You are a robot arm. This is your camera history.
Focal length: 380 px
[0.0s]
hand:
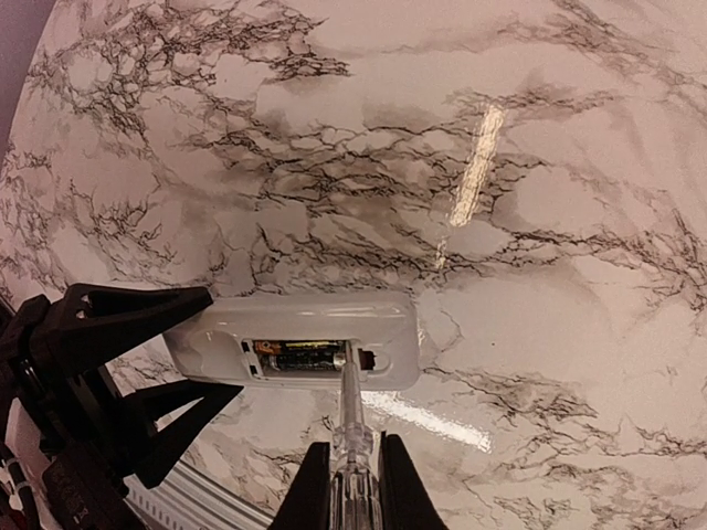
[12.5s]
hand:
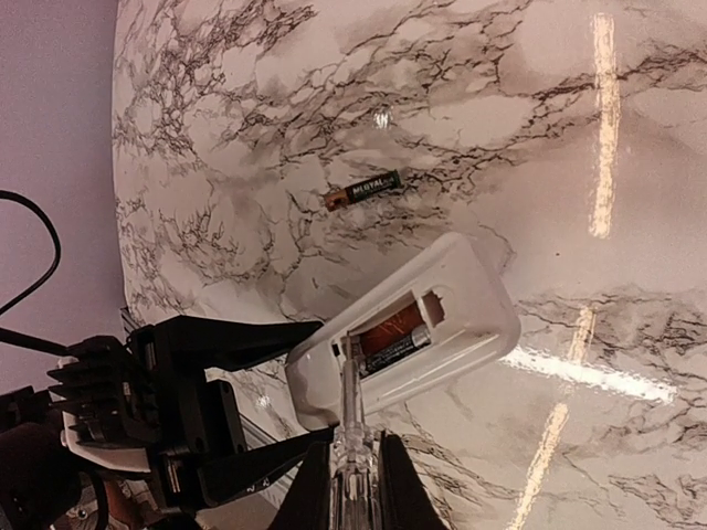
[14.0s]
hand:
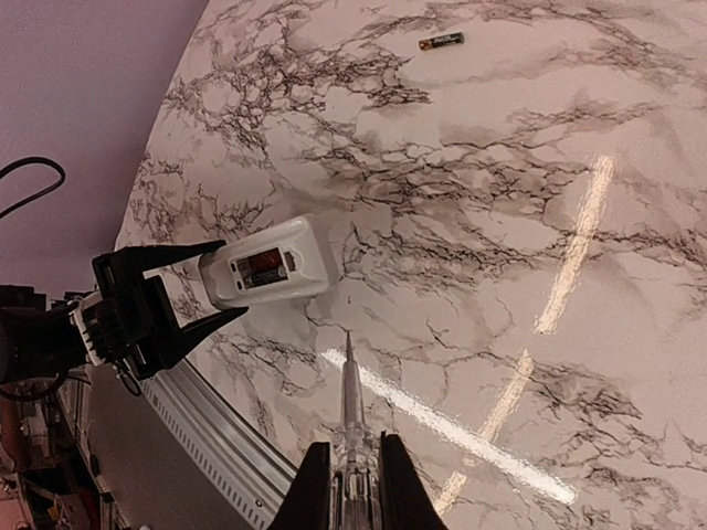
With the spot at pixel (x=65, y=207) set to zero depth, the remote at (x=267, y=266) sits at -0.354 m.
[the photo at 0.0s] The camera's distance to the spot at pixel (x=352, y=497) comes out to 0.074 m.
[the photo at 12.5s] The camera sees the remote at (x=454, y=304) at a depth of 0.124 m.
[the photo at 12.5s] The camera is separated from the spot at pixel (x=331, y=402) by 0.167 m.
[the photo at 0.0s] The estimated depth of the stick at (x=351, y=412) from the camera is 0.114 m.
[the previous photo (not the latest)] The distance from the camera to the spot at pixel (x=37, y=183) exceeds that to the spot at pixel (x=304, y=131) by 0.290 m.
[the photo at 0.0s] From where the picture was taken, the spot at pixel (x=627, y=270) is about 0.209 m away.
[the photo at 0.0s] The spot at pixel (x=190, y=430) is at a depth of 0.173 m.
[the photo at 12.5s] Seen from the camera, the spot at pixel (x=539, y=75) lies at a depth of 0.146 m.
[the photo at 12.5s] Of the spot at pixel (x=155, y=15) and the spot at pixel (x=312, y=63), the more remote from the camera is the spot at pixel (x=155, y=15).
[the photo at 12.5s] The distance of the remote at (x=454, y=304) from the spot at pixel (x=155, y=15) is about 0.537 m.
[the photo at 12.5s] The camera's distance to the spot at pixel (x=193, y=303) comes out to 0.430 m.
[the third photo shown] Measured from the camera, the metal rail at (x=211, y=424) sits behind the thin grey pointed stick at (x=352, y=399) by 0.321 m.
